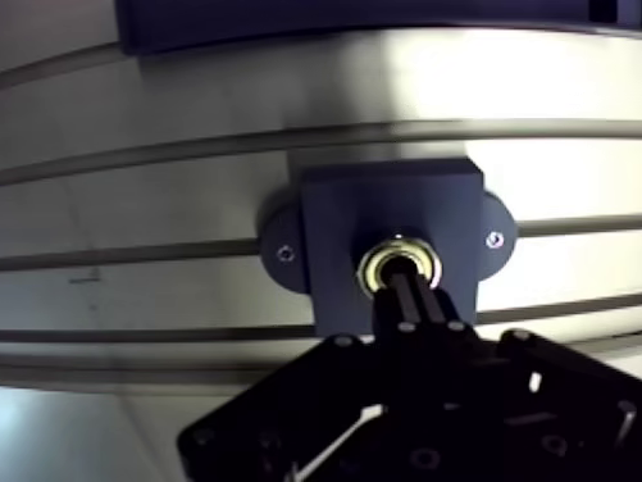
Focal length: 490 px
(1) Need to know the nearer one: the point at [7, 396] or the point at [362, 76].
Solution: the point at [362, 76]
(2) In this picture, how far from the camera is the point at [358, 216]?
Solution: 19.8 cm
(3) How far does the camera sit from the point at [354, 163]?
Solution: 20.9 cm
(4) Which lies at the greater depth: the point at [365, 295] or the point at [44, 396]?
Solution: the point at [44, 396]
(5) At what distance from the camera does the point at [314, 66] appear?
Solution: 19.6 cm
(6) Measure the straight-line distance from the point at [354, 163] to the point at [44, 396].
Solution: 23.8 cm
